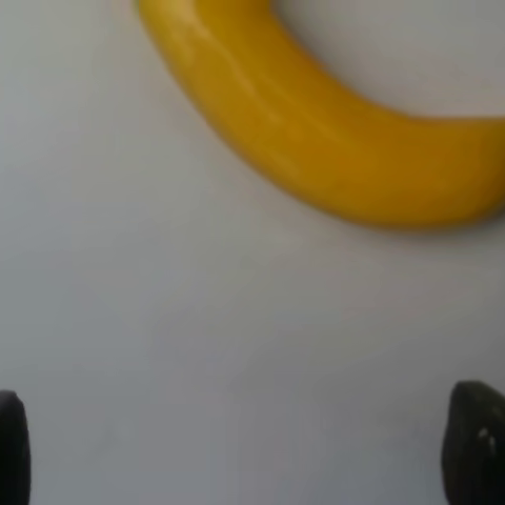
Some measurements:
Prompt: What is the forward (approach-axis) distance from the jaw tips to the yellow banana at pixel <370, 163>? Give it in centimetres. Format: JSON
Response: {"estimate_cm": 9.5}

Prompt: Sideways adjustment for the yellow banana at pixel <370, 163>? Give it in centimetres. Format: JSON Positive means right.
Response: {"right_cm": 4.7}

